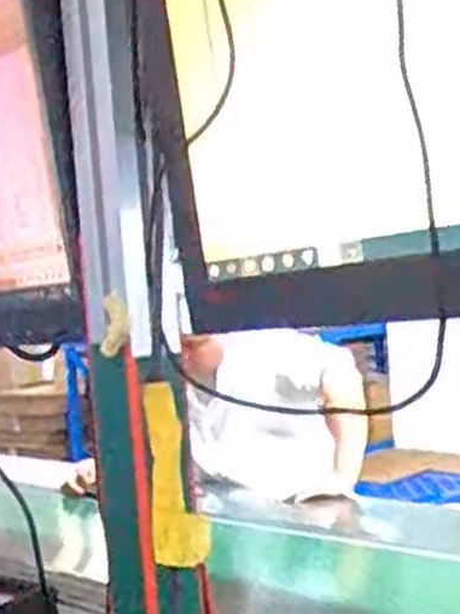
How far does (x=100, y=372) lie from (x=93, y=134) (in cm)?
14.3

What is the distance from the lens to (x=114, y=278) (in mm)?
553

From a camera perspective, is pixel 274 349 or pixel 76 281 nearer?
pixel 76 281

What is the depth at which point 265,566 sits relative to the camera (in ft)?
7.50

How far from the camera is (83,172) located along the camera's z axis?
568 millimetres

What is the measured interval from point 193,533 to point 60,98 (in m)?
0.28

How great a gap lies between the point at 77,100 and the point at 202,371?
1.78 metres

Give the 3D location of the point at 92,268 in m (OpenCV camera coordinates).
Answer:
(-0.084, -0.023, 0.567)

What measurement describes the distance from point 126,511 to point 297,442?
1662 millimetres

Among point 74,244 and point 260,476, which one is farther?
point 260,476

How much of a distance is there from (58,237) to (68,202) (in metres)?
0.03

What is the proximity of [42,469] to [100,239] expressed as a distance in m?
1.71

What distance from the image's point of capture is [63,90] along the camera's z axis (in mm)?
587

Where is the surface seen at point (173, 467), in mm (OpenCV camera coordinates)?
(-30, 83, 478)

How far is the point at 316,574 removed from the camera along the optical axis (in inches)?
90.08

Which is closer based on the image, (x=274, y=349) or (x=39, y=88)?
(x=39, y=88)

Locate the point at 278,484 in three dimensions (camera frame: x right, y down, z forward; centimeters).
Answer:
(11.5, 42.3, 220.4)

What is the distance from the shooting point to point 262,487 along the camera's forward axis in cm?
223.3

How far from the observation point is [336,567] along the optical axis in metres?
2.30

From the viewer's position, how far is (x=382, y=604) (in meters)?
2.41

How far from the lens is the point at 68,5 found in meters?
0.57
